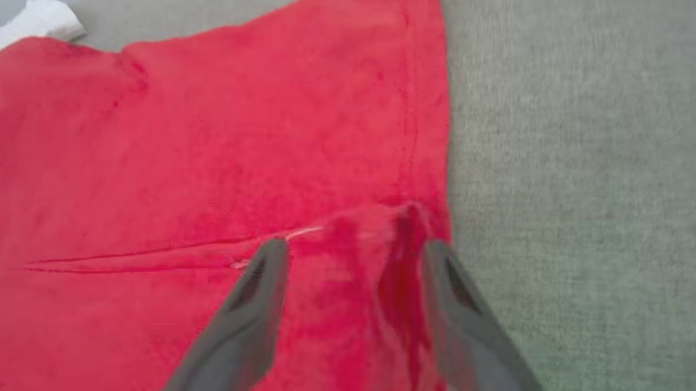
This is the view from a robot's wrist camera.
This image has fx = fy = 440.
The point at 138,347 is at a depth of 16.3 centimeters.
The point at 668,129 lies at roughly 14.0 centimeters from the camera.
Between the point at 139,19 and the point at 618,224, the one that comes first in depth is the point at 618,224.
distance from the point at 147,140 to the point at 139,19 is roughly 11.9 centimeters
